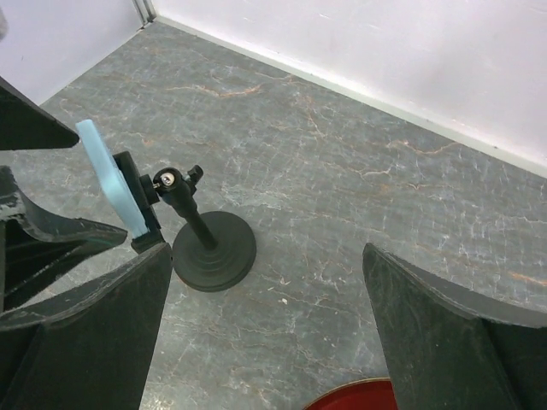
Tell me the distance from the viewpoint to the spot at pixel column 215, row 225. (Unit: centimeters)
45.3 centimetres

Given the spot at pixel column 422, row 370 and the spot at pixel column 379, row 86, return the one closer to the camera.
the spot at pixel column 422, row 370

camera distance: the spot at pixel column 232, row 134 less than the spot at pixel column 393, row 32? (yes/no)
no

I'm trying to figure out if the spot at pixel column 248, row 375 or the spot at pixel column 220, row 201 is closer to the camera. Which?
the spot at pixel column 248, row 375

